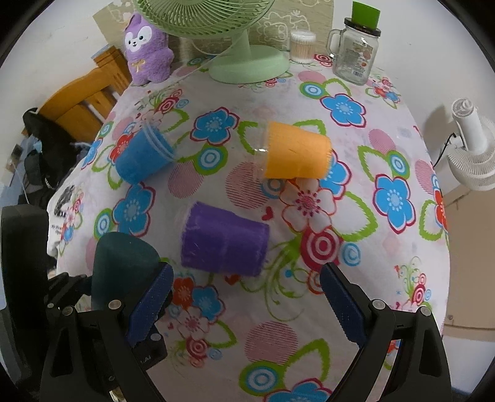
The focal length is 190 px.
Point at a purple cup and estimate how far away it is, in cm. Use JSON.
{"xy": [224, 238], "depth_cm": 15.3}
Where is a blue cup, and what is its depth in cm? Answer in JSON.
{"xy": [144, 156], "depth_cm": 21.0}
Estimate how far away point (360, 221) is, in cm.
20.0
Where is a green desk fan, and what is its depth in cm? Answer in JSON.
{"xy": [244, 59], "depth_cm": 30.2}
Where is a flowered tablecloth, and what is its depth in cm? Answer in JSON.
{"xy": [387, 247], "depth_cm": 18.5}
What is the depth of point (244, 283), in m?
0.197
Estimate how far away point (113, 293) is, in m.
0.120
